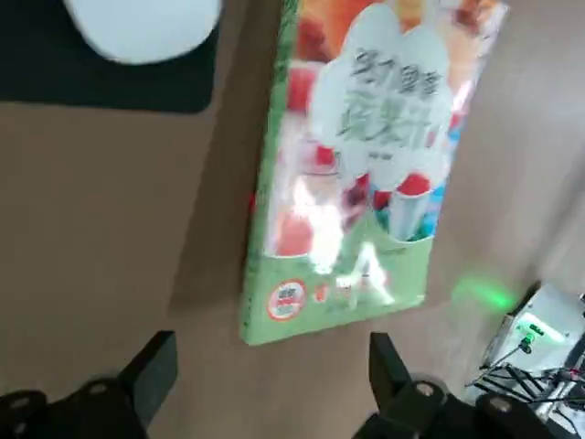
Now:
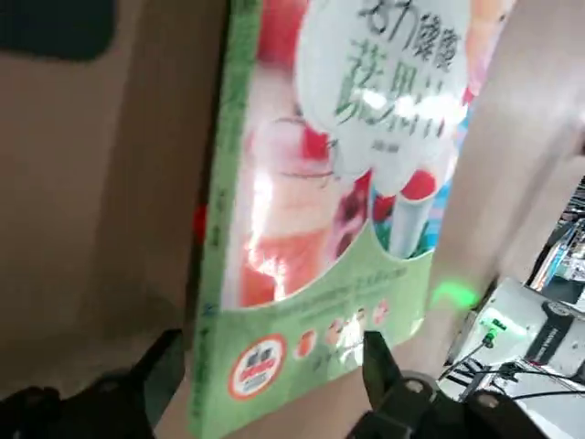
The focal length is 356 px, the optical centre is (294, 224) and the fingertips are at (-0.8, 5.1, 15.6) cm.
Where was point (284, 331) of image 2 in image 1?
[304, 278]
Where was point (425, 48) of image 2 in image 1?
[408, 88]
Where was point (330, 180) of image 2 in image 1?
[336, 178]
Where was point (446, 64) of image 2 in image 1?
[430, 96]
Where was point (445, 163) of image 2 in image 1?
[438, 168]
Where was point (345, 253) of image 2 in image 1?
[351, 230]
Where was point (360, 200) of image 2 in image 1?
[361, 193]
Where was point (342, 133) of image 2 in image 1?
[343, 147]
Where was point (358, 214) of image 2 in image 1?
[361, 203]
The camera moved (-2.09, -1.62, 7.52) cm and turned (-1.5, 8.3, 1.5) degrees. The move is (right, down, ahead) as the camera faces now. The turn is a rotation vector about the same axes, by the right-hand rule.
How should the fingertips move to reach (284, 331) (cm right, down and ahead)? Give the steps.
Match in image 1: (304, 278)
Lens distortion: small
With the camera's turn undone = (304, 278) rotated by (1.5, -8.3, -1.5) degrees = (254, 269)
Disparity in y = 269 - 331 = -62 px
Pixels from centre = 269 - 224 = 45 px
Depth = (focal length · move down - pixels from centre · move ahead) / disparity = (356 · (-1.62) - 45 · 7.52) / (-62) = (-576.72 - 338.4) / (-62) = -915.12 / (-62) = 14.8 cm
Right of the camera = (x - centre x) · depth / focal length = (284 - 294) · 14.8 / 356 = -0.4 cm
Down from the camera = (y - centre y) · depth / focal length = (331 - 224) · 14.8 / 356 = 4.4 cm
Offset = (right, down, depth) - fingertips = (-0.4, 4.4, 14.8) - (-0.8, 5.1, 15.6) = (0.4, -0.7, -0.8) cm
Is that point where the fingertips would close? yes
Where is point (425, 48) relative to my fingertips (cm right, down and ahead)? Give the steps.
Match in image 1: (408, 88)
Lens distortion: small
With the camera's turn undone = (408, 88) rotated by (1.5, -8.3, -1.5) degrees = (351, 80)
Disparity in x = 351 - 425 = -74 px
Pixels from centre = 351 - 294 = 57 px
Depth = (focal length · move right - pixels from centre · move ahead) / disparity = (356 · (-2.09) - 57 · 7.52) / (-74) = (-744.04 - 428.64) / (-74) = -1172.68 / (-74) = 15.8 cm
Right of the camera = (x - centre x) · depth / focal length = (425 - 294) · 15.8 / 356 = 5.8 cm
Down from the camera = (y - centre y) · depth / focal length = (48 - 224) · 15.8 / 356 = -7.8 cm
Offset = (right, down, depth) - fingertips = (5.8, -7.8, 15.8) - (-0.8, 5.1, 15.6) = (6.6, -12.9, 0.2) cm
Is that point where the fingertips would close? no
